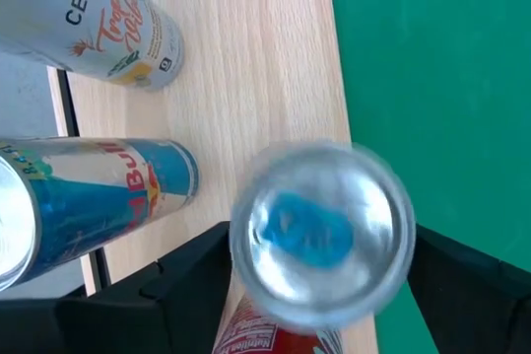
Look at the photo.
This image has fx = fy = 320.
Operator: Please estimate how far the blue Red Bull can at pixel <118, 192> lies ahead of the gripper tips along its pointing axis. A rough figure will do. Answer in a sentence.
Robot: The axial distance from the jaws to the blue Red Bull can at pixel <118, 192> is 4 centimetres.
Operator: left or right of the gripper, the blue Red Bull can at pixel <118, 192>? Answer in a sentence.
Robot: For alignment with the blue Red Bull can at pixel <118, 192>, the direction of travel is left.
